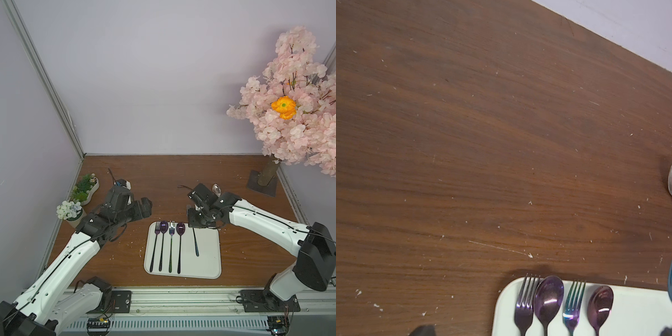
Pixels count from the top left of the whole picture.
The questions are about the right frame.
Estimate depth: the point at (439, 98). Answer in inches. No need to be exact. It's roughly 14 in from the lens.
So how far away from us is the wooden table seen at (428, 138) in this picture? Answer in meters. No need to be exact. 0.33 m from the camera.
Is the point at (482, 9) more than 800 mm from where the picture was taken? No
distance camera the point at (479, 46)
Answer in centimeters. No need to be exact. The depth is 43 cm.
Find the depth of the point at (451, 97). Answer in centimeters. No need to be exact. Depth: 37 cm.
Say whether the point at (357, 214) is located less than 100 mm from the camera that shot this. No
